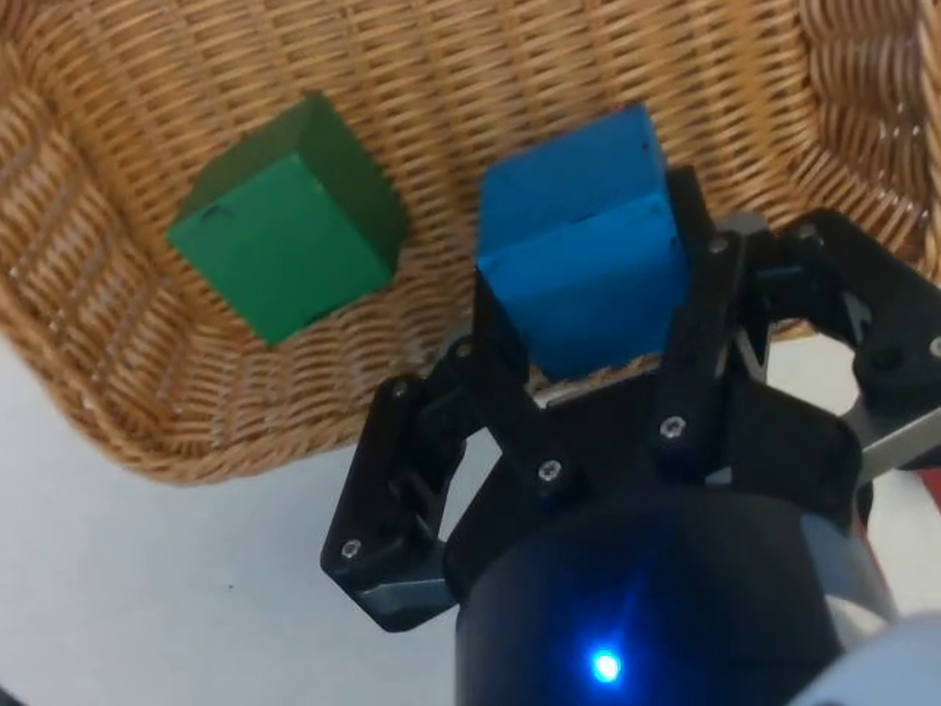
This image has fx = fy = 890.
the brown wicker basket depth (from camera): 11.7 inches.
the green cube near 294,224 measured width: 2.7 inches.
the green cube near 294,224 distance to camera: 10.4 inches.
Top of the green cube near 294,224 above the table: 2.6 inches.
